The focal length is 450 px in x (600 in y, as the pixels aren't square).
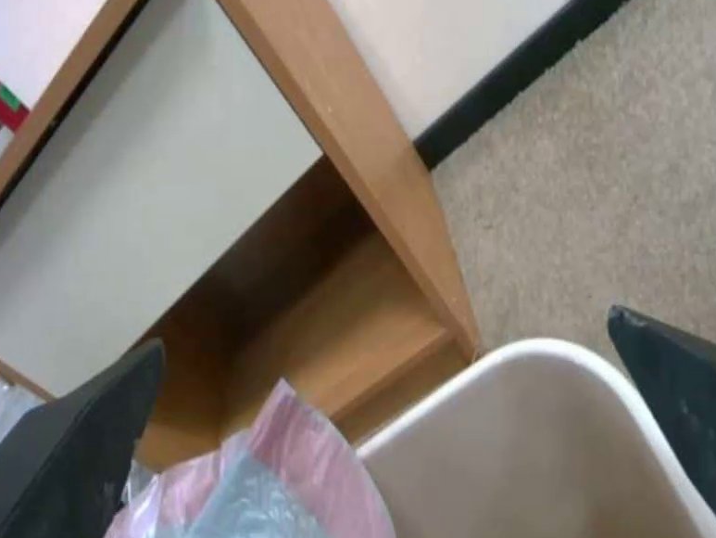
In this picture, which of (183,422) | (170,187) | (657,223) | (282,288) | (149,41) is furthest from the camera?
(282,288)

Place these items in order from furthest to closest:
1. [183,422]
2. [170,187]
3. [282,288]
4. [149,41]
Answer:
[282,288] → [183,422] → [170,187] → [149,41]

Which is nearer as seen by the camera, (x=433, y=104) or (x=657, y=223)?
(x=657, y=223)

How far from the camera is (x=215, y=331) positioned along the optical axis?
0.770 m

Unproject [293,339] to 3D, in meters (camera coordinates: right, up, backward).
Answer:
(-0.098, -0.080, -0.677)

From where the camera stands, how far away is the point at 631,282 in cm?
47.1

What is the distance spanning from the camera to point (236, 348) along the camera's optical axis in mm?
768

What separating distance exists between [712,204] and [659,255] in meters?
0.062

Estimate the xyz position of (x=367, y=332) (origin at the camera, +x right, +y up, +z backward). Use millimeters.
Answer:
(13, -62, -586)

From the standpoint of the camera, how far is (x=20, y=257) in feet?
1.290

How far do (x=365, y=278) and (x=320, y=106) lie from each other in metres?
0.286

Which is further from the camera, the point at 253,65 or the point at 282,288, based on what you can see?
the point at 282,288

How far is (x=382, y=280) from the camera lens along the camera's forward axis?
618 mm

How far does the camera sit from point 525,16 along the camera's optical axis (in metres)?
0.682

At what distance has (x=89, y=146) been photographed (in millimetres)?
353

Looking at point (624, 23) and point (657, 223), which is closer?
point (657, 223)

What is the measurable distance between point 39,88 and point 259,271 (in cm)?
39.4

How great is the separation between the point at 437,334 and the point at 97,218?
0.357 metres

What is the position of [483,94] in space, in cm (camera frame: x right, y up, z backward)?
(20.5, 21.3, -73.1)

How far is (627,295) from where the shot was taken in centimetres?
46.6

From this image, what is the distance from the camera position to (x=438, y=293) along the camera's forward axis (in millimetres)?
489

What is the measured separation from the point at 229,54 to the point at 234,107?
32mm

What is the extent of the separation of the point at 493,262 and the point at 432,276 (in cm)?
15.6
